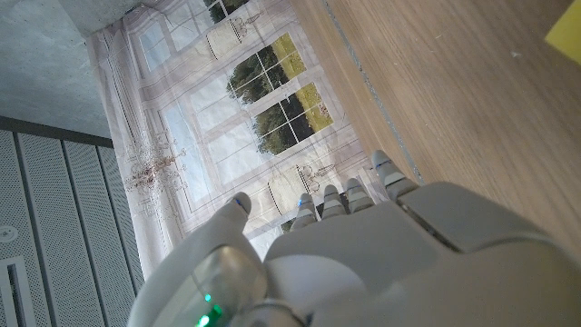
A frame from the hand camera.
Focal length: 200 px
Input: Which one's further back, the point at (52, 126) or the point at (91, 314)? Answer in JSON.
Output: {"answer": "point at (52, 126)"}
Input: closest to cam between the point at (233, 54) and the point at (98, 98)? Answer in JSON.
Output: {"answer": "point at (233, 54)"}
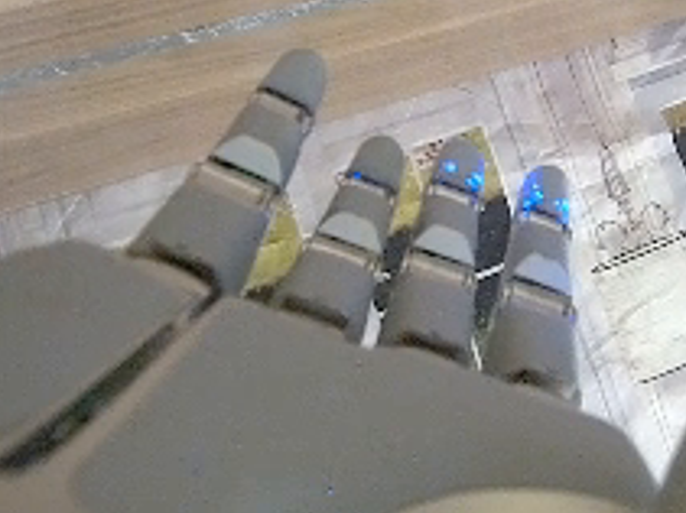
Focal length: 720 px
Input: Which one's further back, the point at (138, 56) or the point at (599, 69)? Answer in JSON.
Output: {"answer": "point at (599, 69)"}
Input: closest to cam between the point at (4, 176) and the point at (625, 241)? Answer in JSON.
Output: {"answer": "point at (4, 176)"}
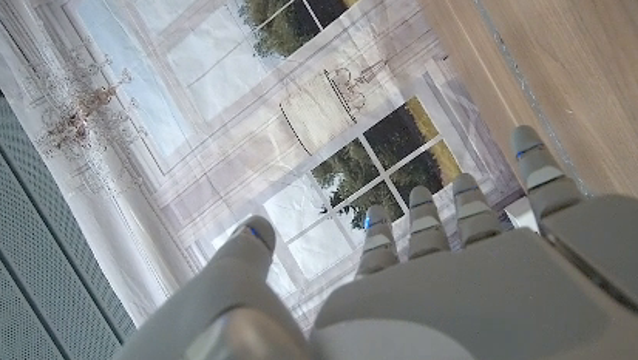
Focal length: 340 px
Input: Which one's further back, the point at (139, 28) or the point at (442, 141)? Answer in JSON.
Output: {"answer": "point at (139, 28)"}
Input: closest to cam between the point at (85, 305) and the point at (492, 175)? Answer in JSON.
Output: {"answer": "point at (492, 175)"}
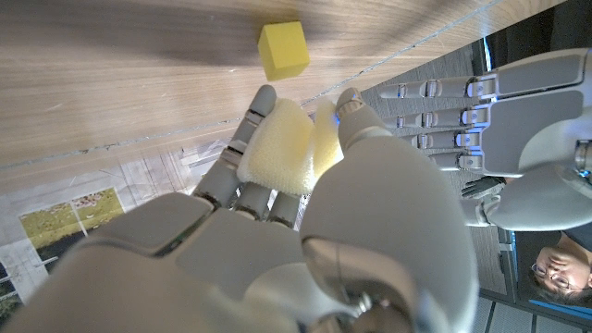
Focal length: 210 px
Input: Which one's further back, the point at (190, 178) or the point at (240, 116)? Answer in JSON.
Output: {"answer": "point at (190, 178)"}
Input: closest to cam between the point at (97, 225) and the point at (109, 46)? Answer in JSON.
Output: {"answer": "point at (109, 46)"}
